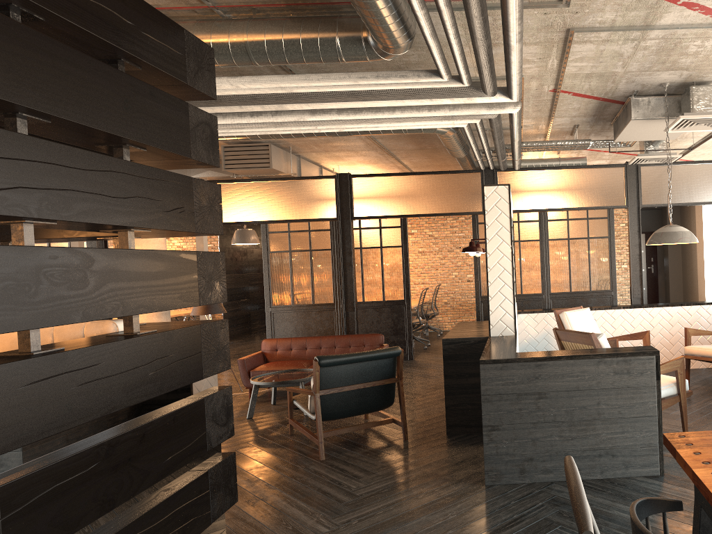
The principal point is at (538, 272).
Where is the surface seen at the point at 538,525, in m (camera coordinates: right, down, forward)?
(0.00, 1.39, 3.18)

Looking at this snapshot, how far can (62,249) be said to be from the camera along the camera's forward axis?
2144mm

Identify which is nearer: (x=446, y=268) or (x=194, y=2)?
(x=194, y=2)

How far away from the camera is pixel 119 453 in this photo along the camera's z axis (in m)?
2.39

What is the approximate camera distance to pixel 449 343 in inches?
194

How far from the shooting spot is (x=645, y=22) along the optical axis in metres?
4.09

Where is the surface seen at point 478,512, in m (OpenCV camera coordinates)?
(-0.35, 1.40, 3.38)

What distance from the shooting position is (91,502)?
7.32ft

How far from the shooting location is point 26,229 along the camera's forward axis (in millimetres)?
2134

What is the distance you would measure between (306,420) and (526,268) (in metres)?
4.22

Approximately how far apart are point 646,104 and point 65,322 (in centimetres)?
513

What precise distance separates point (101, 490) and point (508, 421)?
2.13 metres

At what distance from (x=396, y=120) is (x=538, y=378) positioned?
2.62m

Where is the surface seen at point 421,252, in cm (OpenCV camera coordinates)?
(-259, -44, 1264)

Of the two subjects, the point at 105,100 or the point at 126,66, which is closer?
the point at 105,100

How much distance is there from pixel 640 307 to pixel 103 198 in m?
5.80

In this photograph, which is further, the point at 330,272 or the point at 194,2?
the point at 330,272

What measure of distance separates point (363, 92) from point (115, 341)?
2.50 m

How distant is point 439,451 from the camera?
4.51 m

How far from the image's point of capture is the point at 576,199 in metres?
7.96

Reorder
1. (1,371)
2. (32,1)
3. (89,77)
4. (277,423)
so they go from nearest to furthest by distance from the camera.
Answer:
1. (1,371)
2. (32,1)
3. (89,77)
4. (277,423)

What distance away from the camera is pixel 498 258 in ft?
16.1

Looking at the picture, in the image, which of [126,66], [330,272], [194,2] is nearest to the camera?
[126,66]
